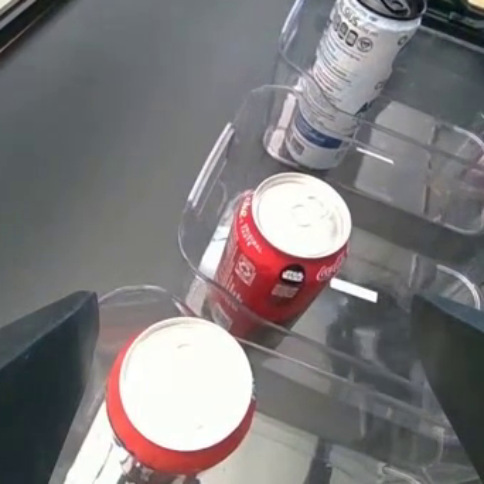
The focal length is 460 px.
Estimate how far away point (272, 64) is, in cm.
51.4
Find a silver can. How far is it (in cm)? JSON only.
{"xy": [378, 9], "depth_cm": 30.3}
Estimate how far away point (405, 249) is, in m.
0.401
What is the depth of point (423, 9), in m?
0.310
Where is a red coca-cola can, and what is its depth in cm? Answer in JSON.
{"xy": [290, 231], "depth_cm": 23.6}
